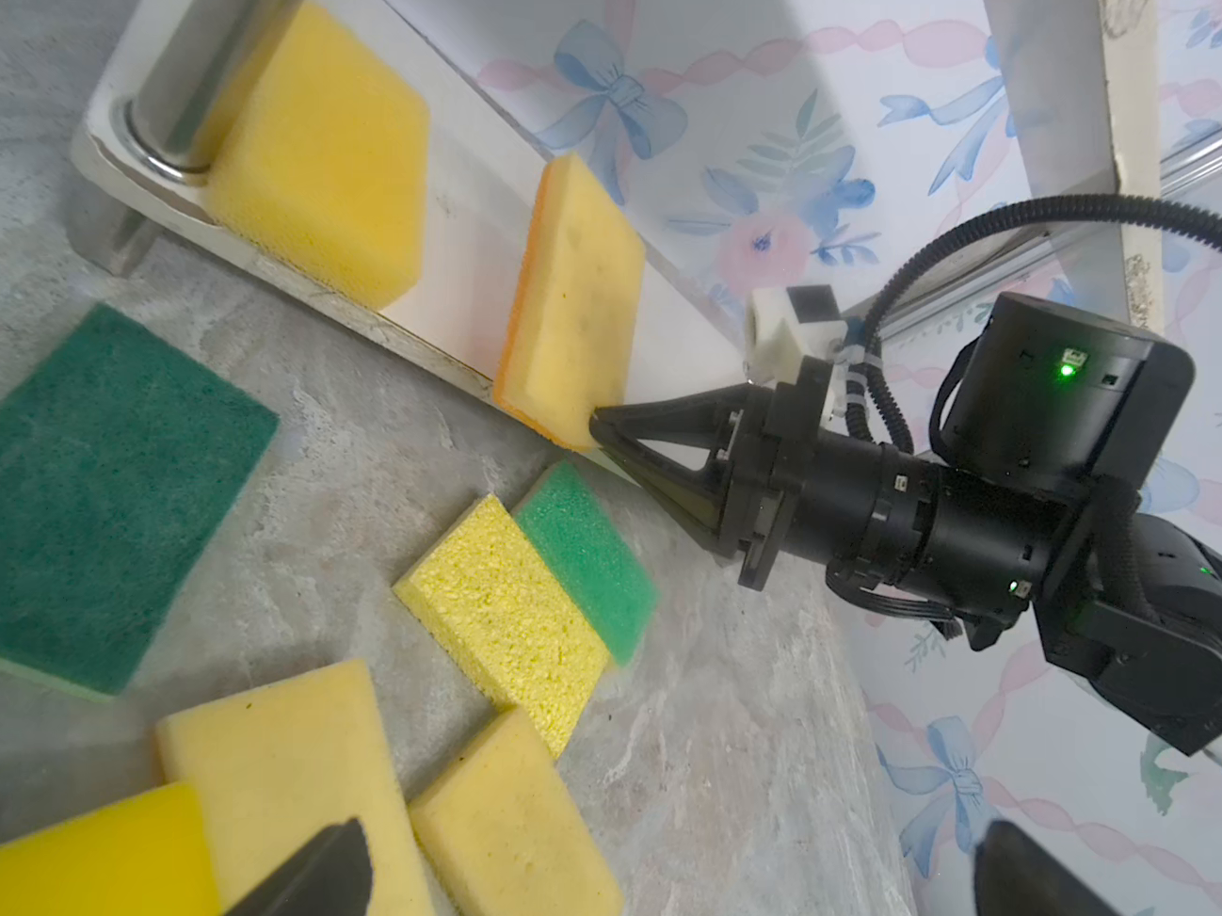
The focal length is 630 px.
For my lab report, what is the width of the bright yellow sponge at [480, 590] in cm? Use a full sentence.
The span of the bright yellow sponge at [480, 590] from edge to edge is 7.5 centimeters.
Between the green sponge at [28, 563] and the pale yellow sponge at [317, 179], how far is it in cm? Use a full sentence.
The real-world distance between the pale yellow sponge at [317, 179] and the green sponge at [28, 563] is approximately 15.1 centimeters.
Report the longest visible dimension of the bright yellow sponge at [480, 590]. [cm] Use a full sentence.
End to end, the bright yellow sponge at [480, 590] spans about 12.1 centimeters.
